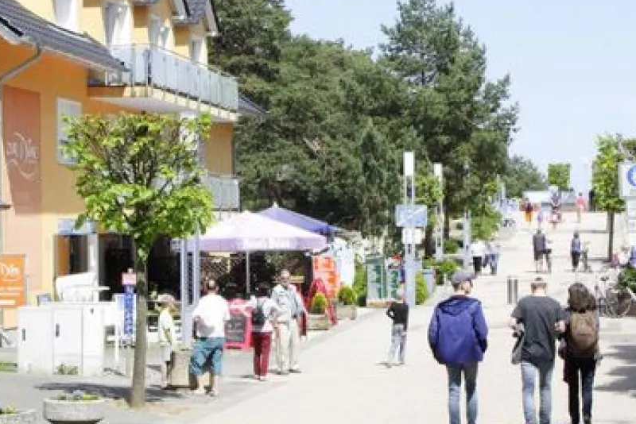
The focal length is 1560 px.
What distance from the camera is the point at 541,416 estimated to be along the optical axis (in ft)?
53.6

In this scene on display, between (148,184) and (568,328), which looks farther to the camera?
(148,184)

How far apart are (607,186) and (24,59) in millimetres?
32813

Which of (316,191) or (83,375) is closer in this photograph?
(83,375)

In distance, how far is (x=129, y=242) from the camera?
127 feet

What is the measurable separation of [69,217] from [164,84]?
5092 mm

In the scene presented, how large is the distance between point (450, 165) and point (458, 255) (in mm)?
10644

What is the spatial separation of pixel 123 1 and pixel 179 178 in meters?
18.3

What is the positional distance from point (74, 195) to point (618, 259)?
74.1ft

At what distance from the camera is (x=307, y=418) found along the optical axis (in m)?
19.3

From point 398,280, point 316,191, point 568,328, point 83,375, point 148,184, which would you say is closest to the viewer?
point 568,328

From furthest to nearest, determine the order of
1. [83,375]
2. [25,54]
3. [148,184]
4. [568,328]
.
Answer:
[25,54]
[83,375]
[148,184]
[568,328]

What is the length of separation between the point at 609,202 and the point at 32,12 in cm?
3112

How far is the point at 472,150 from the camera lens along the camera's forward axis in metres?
75.8

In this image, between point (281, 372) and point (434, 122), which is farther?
point (434, 122)

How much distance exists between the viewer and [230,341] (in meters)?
31.4

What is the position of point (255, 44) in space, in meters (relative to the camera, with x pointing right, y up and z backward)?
(-2.90, 7.77, -72.75)

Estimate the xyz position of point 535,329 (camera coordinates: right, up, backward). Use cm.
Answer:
(221, -120, -1587)

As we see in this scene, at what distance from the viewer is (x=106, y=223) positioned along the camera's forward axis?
63.5 ft

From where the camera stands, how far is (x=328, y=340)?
33933 millimetres

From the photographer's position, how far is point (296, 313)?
26.5 metres

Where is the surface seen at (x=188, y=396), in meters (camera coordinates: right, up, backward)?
(-1.81, -2.57, -21.79)

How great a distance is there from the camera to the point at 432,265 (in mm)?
58598
